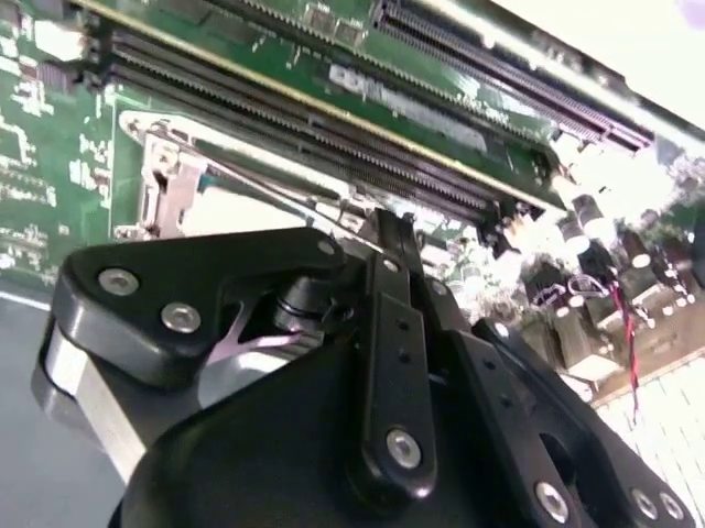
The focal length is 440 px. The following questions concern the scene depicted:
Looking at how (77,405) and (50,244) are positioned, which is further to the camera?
(50,244)

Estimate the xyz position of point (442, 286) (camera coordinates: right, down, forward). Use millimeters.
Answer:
(27, 8, 132)

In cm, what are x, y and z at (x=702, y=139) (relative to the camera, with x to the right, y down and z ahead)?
(5.0, -1.7, 6.1)

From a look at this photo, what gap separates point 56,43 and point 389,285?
0.10 metres

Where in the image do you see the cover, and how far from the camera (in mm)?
(166, 182), 159 mm

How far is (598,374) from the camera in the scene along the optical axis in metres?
0.18

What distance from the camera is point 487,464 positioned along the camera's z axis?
0.07m

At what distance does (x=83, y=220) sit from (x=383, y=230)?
126 mm

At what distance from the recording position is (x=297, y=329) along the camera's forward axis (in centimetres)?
11.2

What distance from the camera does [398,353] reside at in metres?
0.08

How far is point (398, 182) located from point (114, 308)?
10.5 cm

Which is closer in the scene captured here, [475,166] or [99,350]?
[99,350]

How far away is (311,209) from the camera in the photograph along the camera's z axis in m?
0.16

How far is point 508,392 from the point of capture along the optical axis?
8.5cm

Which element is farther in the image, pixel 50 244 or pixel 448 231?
pixel 50 244

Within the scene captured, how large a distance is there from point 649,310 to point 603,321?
17 mm

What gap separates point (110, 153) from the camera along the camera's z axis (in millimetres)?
154

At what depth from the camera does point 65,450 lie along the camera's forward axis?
182mm
